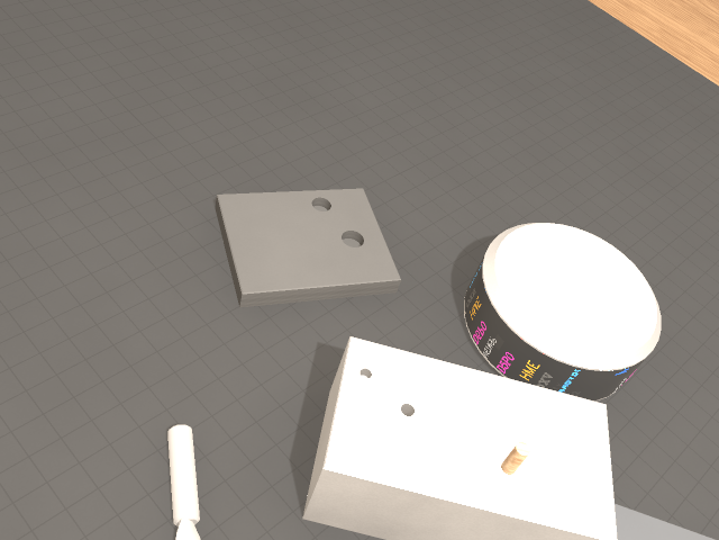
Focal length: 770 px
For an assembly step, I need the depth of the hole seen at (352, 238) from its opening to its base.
Around 0.006 m.

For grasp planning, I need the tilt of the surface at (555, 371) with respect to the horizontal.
Around 90 deg.

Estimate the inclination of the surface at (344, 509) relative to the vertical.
Around 0 deg.

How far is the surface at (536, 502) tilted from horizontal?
Around 0 deg.

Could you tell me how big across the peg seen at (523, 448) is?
Around 0.005 m.

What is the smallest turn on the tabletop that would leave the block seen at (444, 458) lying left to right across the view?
Around 9 deg.

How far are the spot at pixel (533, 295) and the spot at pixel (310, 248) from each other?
Around 0.103 m.

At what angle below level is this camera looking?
Around 47 deg.

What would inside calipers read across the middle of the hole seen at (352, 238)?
Around 0.011 m.

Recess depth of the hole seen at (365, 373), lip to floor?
Around 0.004 m.

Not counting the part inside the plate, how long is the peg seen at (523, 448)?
Around 0.014 m.

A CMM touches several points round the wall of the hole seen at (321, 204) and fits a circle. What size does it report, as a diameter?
Around 0.010 m.

